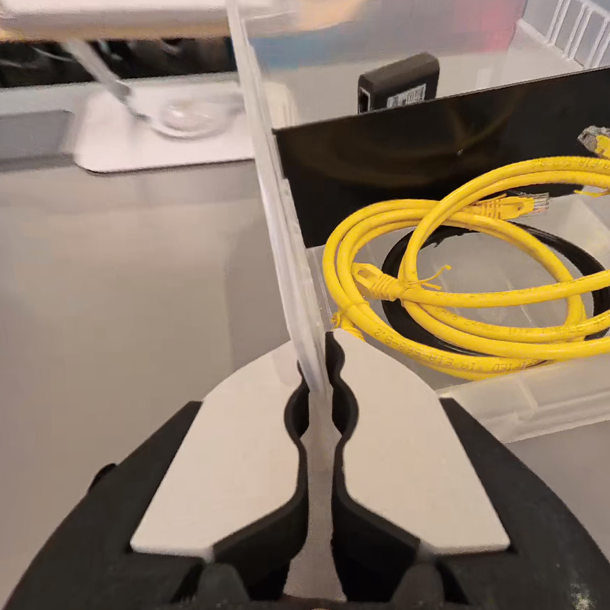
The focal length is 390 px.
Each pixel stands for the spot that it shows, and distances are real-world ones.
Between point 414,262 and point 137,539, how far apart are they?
160mm

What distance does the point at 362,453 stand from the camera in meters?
0.07

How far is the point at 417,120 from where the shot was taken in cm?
19.8

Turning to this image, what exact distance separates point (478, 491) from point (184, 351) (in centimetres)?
24.2

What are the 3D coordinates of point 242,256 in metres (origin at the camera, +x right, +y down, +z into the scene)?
(-0.051, -0.037, 0.339)

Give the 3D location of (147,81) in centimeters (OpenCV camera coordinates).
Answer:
(-19.2, -26.7, 54.1)

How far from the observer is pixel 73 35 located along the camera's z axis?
0.33m

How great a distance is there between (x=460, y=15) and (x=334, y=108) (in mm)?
101

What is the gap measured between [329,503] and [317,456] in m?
0.03

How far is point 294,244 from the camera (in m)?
0.14

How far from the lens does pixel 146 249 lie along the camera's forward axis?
0.35 meters

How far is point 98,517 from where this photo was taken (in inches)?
2.53

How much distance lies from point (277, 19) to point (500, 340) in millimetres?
256

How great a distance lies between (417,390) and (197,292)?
24.9 centimetres

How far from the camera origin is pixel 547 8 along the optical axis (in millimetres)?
280

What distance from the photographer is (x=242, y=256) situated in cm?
34.0

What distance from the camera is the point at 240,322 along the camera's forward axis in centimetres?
29.3

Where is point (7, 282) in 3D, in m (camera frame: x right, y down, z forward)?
(-0.233, -0.014, 0.325)
